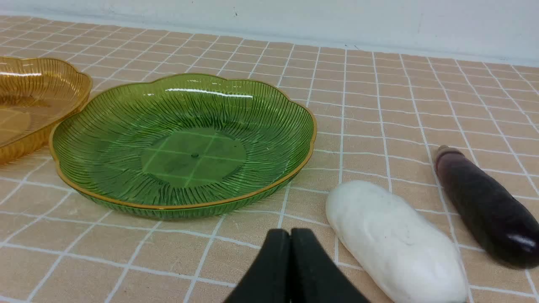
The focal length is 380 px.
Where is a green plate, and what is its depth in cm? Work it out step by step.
Pixel: (270, 189)
Edges: (55, 161), (316, 130)
Apparent size = sqrt((316 - 55)^2 + (161 - 130)^2) = 263 px
True size ≈ 23.9 cm
Depth = focal length * true size / apparent size = 380 * 23.9 / 263 = 34.5 cm
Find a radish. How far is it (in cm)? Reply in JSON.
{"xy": [395, 244], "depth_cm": 25.2}
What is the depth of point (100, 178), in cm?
36.0
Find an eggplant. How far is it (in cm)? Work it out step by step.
Pixel: (484, 206)
Edges: (466, 227), (506, 190)
Apparent size = sqrt((506 - 466)^2 + (227 - 190)^2) = 54 px
True size ≈ 4.5 cm
Depth = focal length * true size / apparent size = 380 * 4.5 / 54 = 31.7 cm
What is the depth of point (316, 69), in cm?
63.6
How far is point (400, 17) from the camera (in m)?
0.71
